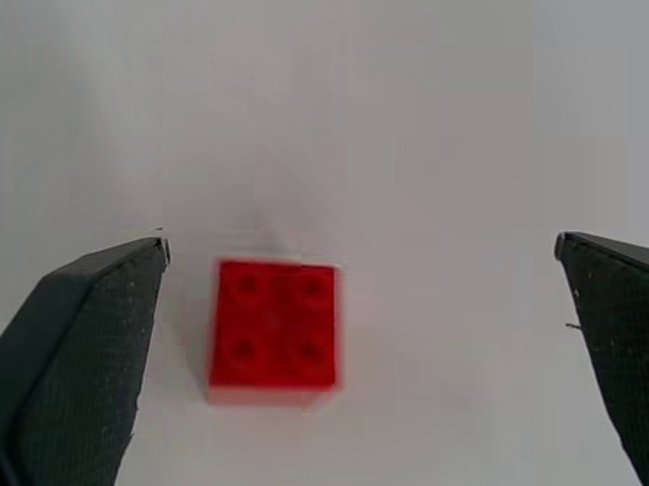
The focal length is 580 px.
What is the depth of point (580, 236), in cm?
9.7
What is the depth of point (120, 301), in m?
0.083
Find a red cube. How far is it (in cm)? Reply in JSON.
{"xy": [274, 326], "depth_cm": 13.8}
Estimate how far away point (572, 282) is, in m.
0.099
